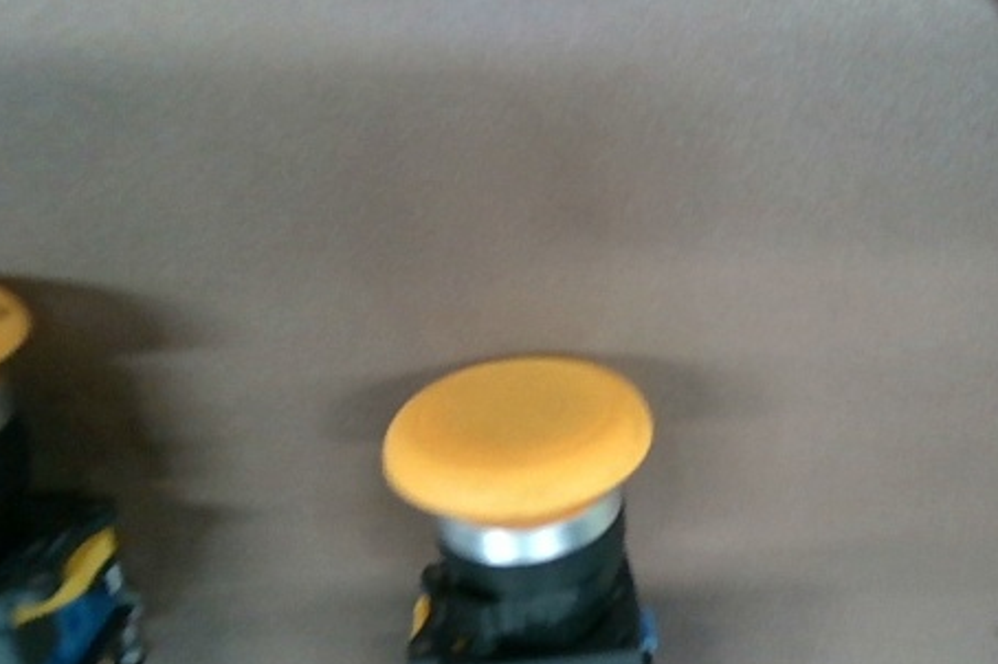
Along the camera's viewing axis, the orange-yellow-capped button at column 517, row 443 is 120 mm out.
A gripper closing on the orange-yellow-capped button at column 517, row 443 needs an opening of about 38 mm.
